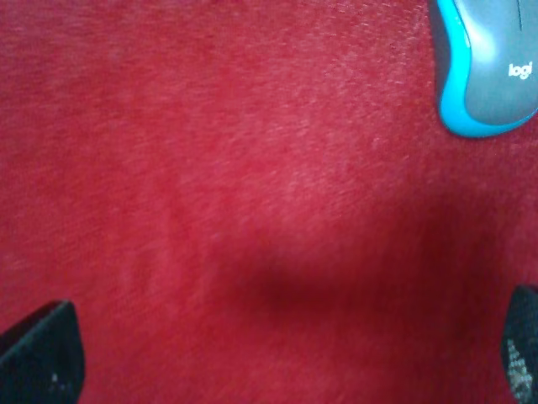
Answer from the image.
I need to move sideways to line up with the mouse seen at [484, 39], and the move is 87 millimetres right.
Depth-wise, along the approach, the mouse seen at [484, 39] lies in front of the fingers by 127 millimetres.
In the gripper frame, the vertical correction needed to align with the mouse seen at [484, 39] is 55 millimetres up.
